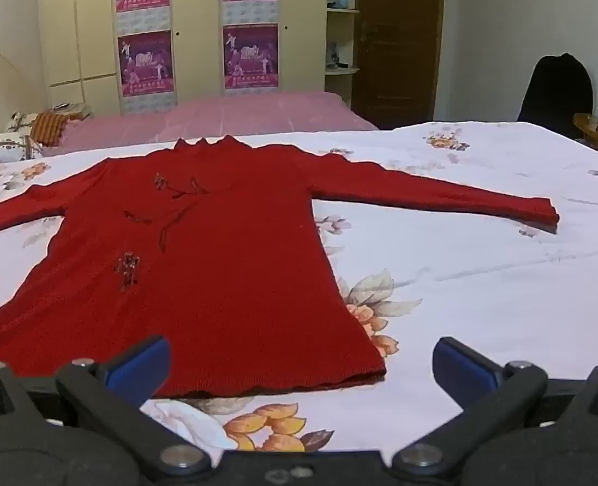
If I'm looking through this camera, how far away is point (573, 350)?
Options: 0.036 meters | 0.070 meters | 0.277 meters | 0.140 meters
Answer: 0.277 meters
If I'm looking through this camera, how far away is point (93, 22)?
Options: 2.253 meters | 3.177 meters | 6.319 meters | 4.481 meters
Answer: 2.253 meters
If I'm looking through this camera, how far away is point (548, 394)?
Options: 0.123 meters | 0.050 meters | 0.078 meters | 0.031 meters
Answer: 0.078 meters
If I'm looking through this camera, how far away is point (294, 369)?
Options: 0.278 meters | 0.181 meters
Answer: 0.278 meters
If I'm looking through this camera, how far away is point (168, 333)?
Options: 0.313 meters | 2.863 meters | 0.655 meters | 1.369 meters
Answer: 0.313 meters
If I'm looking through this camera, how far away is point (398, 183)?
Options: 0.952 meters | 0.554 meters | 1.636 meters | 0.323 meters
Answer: 0.554 meters
